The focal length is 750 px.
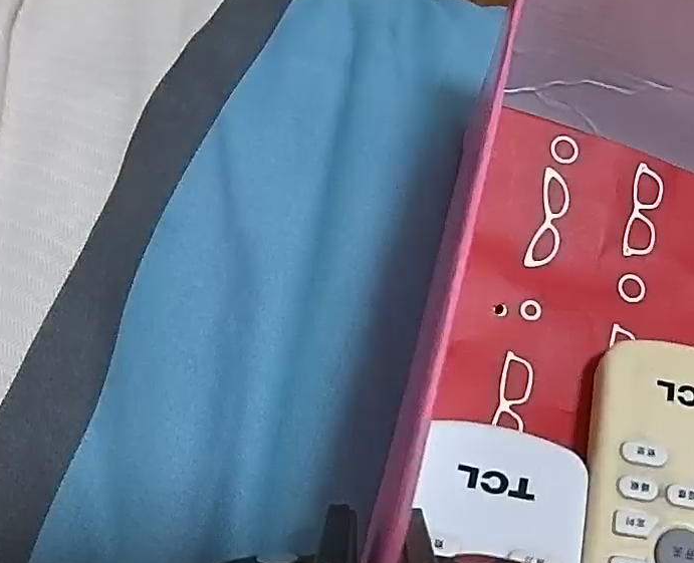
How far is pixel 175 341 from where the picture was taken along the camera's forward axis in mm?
229

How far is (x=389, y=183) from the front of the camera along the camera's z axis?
269mm

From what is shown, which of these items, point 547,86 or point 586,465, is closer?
point 586,465

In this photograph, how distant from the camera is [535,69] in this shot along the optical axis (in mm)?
250

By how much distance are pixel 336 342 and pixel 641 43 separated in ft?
0.463

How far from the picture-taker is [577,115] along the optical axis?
10.16 inches

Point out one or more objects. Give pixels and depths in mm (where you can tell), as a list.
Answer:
- pink box [432, 351]
- white TCL remote [500, 495]: 191 mm
- yellowish TCL remote [676, 475]: 195 mm

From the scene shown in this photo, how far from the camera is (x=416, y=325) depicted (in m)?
0.241

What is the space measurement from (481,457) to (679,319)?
8.6 cm

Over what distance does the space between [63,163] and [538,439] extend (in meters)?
0.190

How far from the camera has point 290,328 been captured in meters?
0.236

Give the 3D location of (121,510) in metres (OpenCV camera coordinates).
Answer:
(-0.065, 0.064, 0.201)

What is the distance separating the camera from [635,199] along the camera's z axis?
24.9 cm

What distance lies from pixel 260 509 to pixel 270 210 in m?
0.103

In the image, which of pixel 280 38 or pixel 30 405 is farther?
pixel 280 38

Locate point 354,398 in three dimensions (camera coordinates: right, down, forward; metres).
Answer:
(0.002, 0.036, 0.226)

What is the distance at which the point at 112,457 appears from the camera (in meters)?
0.208
